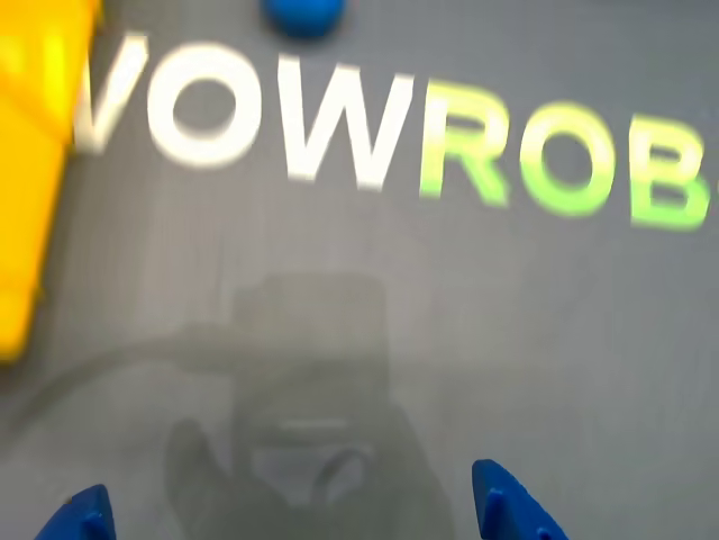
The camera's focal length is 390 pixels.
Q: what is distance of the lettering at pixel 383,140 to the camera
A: 23.2 centimeters
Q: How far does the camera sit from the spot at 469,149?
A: 23.8 centimeters
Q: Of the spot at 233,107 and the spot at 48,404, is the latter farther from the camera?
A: no
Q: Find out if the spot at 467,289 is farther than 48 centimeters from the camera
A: no
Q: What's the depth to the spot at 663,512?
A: 20.7 centimeters
